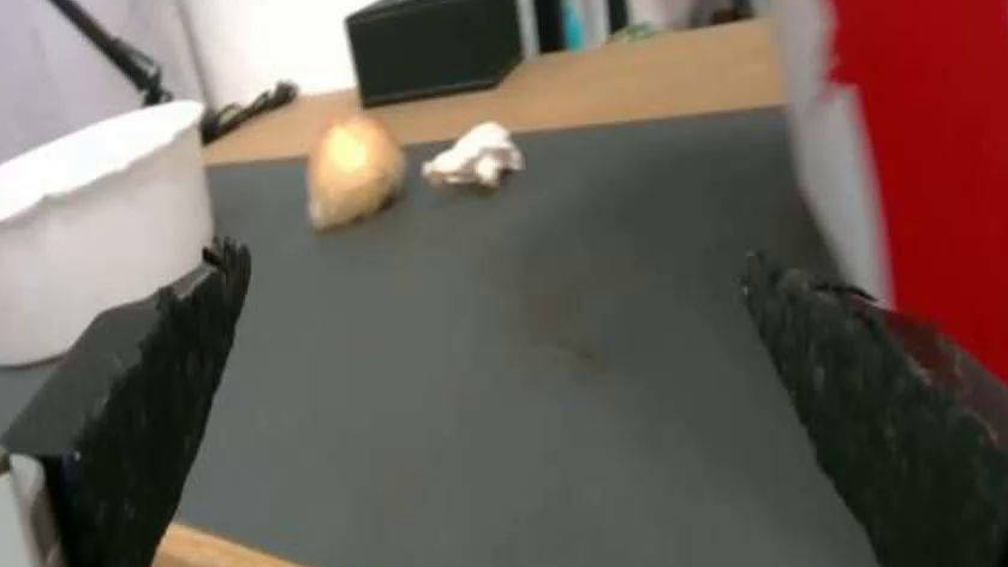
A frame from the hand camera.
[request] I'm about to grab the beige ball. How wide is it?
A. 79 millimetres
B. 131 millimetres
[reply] A
